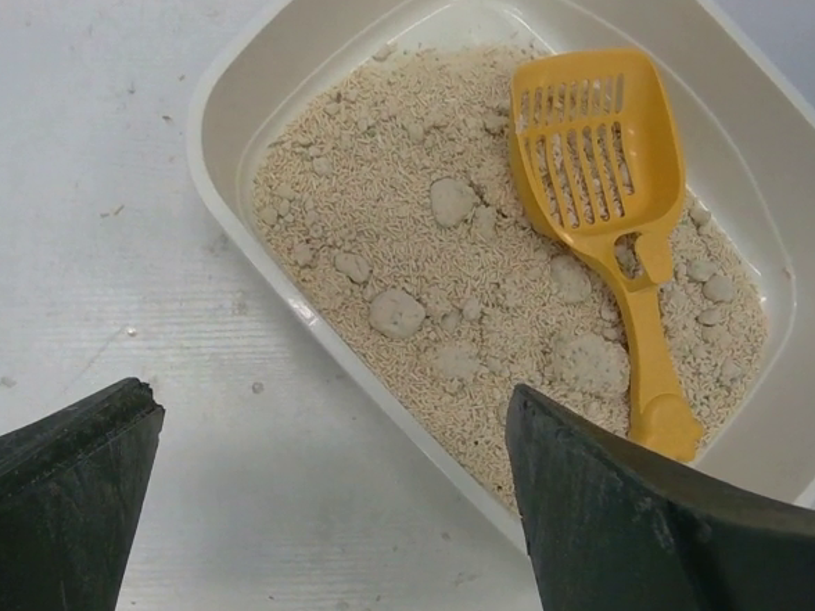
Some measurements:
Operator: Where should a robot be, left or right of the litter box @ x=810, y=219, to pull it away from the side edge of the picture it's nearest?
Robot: left
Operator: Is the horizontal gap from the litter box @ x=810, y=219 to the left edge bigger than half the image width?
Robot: yes
